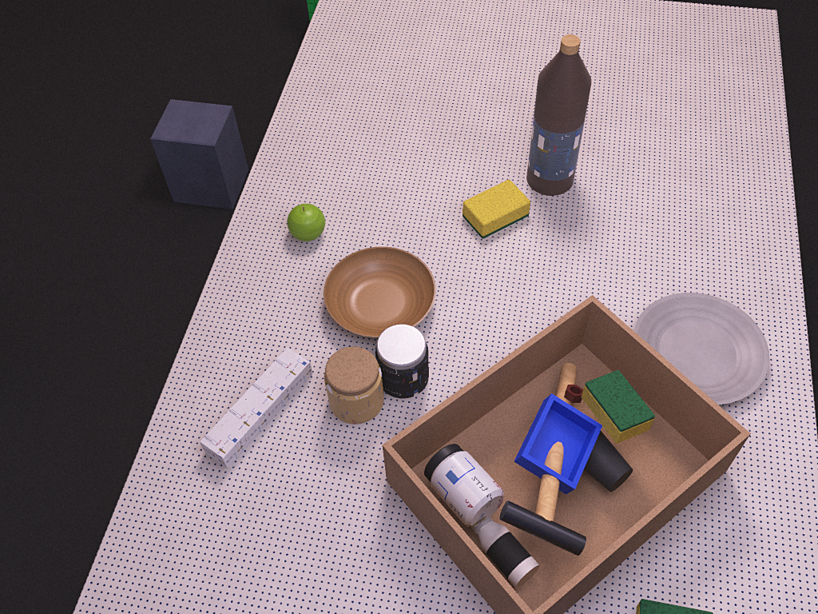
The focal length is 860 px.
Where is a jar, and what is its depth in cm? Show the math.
Position in the image: (354, 385)
Endpoints: (348, 347), (359, 423)
Apparent size = √((359 − 348)² + (423 − 347)²) = 77 px
Real size ≈ 11.8 cm
Distance from the camera = focal length × real size / apparent size = 860 × 11.8 / 77 = 131.8 cm
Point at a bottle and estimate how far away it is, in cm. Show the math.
Position in the image: (506, 552)
Endpoints: (481, 523), (529, 578)
Apparent size = √((529 − 481)² + (578 − 523)²) = 73 px
Real size ≈ 9.5 cm
Distance from the camera = focal length × real size / apparent size = 860 × 9.5 / 73 = 111.9 cm
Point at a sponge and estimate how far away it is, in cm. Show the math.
Position in the image: (617, 406)
Endpoints: (597, 378), (638, 433)
Apparent size = √((638 − 597)² + (433 − 378)²) = 69 px
Real size ≈ 9.6 cm
Distance from the camera = focal length × real size / apparent size = 860 × 9.6 / 69 = 119.7 cm
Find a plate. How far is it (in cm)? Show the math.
Position in the image: (708, 343)
Endpoints: (662, 298), (760, 383)
Apparent size = √((760 − 662)² + (383 − 298)²) = 130 px
Real size ≈ 20.4 cm
Distance from the camera = focal length × real size / apparent size = 860 × 20.4 / 130 = 135.0 cm
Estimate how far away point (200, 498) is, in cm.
126.0
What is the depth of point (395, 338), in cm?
129.3
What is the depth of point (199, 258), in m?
2.50
